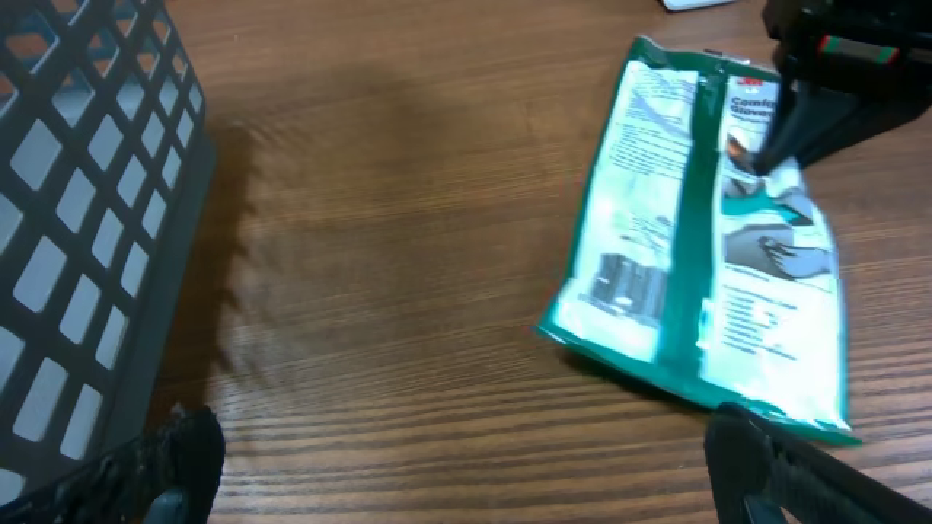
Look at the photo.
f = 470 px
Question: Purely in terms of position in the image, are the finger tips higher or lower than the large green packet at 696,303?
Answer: Lower

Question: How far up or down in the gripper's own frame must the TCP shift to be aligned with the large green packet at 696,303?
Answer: Down 4.6 centimeters

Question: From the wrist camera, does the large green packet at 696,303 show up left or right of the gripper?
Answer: Right

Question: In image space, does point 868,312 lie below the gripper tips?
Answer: No

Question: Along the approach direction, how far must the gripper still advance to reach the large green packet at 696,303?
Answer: 12.7 centimeters

